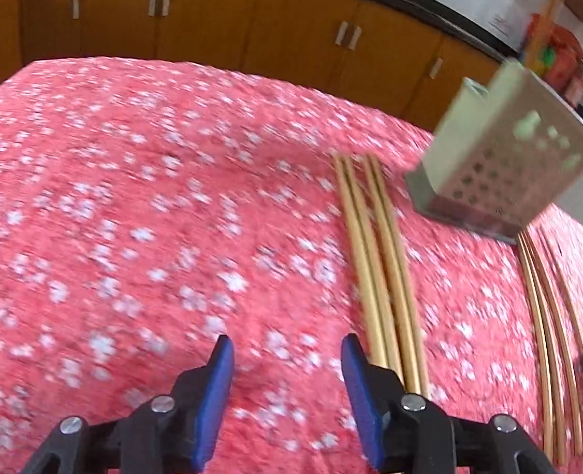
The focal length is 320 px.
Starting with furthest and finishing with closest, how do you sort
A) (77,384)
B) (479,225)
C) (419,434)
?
(479,225), (77,384), (419,434)

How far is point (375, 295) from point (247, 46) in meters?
1.287

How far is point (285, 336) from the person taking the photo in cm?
14.7

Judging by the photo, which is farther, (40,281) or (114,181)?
(114,181)

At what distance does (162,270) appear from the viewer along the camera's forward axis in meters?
0.150

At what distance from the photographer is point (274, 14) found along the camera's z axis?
1030mm

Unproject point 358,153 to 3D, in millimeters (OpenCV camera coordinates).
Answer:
(59, -75, 272)

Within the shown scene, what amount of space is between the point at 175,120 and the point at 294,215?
5.16 inches

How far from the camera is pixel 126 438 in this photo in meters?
0.057

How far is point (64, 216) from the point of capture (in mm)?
152

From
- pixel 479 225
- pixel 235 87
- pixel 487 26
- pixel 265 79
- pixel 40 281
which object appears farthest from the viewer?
pixel 487 26

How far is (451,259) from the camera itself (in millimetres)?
219

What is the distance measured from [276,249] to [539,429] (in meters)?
0.226

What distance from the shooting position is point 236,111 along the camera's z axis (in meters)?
0.264

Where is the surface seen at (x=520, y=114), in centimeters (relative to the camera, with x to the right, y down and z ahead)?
(15.0, -8.5, 16.0)

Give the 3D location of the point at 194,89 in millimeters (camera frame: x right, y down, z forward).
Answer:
(-92, -145, 276)

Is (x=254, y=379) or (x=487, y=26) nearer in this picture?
(x=254, y=379)

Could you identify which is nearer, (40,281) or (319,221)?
(40,281)

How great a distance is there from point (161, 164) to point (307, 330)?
14.3 centimetres

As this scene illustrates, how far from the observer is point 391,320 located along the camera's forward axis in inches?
6.52

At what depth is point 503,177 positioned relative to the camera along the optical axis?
207 millimetres

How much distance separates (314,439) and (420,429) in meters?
0.072

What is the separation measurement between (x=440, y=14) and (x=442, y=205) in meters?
1.881
